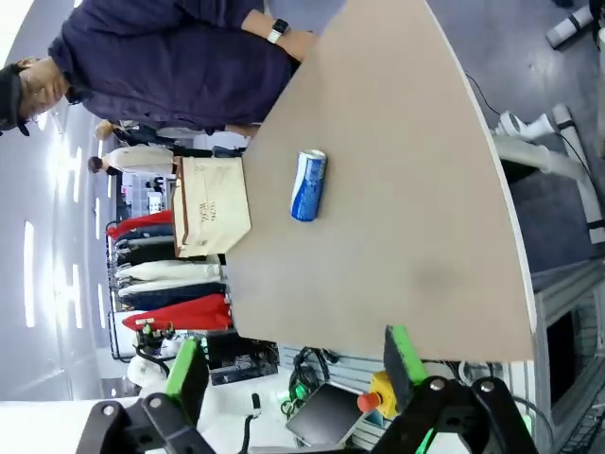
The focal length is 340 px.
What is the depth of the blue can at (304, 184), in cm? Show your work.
Physical size ≈ 5.5 cm
Edges: (294, 183), (323, 187)
Apparent size = √((323 − 294)² + (187 − 183)²) = 29 px
Distance from the camera = focal length × physical size / apparent size = 340 × 5.5 / 29 = 64.5 cm
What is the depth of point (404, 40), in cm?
40.8
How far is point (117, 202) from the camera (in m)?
6.605
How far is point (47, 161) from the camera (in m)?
3.498
